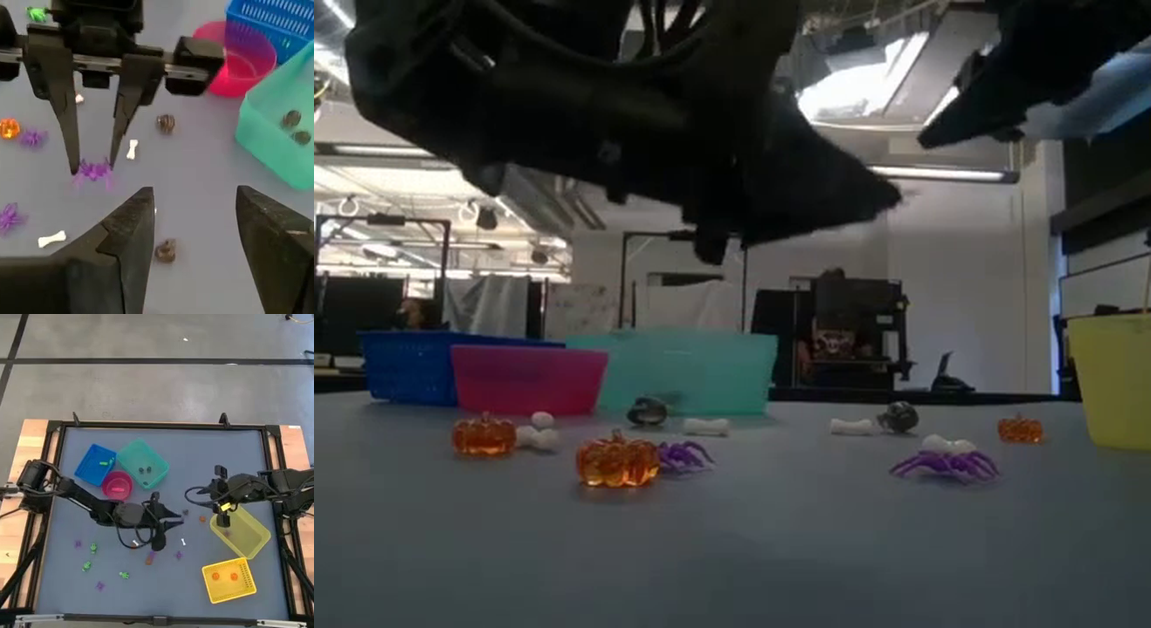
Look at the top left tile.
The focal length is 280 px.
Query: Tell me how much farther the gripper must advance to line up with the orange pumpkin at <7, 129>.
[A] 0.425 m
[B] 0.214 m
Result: B
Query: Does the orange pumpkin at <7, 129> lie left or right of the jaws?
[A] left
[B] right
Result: A
